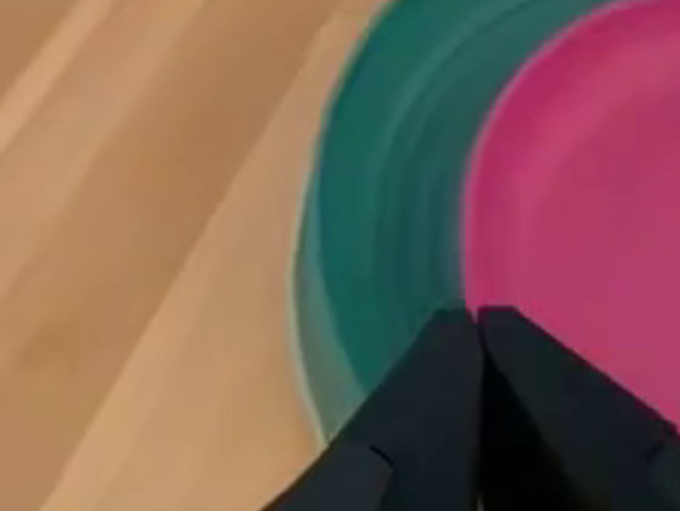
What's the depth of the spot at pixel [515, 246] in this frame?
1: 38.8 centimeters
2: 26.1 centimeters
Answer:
2: 26.1 centimeters
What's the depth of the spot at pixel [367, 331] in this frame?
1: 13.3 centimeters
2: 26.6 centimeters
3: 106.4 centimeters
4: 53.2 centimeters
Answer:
2: 26.6 centimeters
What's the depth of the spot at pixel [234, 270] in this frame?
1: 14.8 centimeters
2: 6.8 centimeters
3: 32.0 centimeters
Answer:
3: 32.0 centimeters
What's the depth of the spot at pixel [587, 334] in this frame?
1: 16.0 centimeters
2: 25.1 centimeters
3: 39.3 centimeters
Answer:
2: 25.1 centimeters
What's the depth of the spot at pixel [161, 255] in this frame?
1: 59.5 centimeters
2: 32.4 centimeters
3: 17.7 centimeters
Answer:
2: 32.4 centimeters
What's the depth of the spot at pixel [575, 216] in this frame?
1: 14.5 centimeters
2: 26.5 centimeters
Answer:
2: 26.5 centimeters
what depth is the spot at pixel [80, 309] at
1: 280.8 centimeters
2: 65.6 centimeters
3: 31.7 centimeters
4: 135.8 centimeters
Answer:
3: 31.7 centimeters
